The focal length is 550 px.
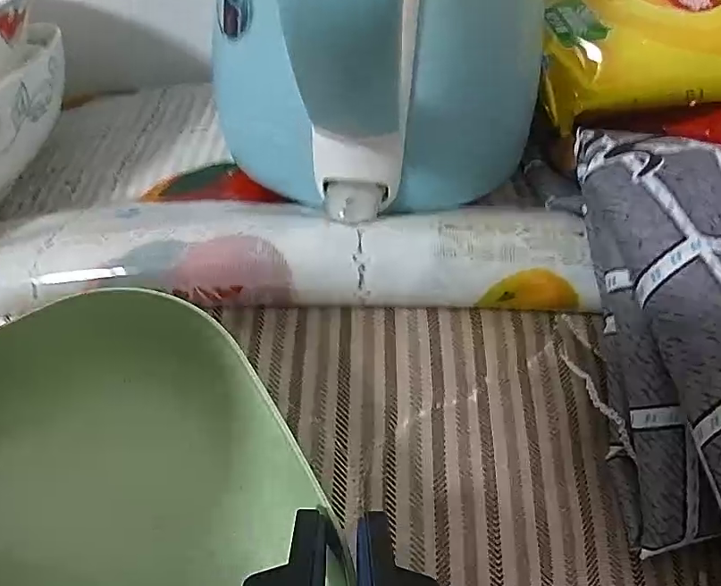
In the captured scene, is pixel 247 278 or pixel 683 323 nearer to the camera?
pixel 683 323

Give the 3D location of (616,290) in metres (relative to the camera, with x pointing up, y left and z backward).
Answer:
(0.003, -0.080, -0.159)

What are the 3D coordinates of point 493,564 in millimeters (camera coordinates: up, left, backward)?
(-78, -40, -143)

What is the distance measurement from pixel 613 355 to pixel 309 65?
129mm

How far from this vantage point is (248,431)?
14.2cm

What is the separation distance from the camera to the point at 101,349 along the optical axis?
0.157 metres

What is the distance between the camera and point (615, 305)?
16.2cm

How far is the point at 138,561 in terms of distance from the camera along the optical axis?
133 mm

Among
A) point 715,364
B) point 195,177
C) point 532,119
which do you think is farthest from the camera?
point 195,177

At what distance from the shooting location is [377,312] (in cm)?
20.2

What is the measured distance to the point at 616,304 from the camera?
0.526 feet

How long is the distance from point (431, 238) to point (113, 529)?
0.453ft

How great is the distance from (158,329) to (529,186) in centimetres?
17.0

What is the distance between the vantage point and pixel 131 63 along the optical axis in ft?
1.049

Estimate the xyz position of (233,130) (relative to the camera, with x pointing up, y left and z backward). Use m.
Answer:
(0.073, 0.054, -0.231)

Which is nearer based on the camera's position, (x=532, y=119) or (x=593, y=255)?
(x=593, y=255)

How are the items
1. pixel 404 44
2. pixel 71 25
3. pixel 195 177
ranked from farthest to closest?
pixel 71 25, pixel 195 177, pixel 404 44

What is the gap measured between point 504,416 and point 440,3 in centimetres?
13.9

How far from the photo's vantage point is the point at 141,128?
289 mm

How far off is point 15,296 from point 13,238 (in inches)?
1.43

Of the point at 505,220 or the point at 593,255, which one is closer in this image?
the point at 593,255

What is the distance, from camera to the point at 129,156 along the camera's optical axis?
0.270m

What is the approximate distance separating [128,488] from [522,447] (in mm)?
124
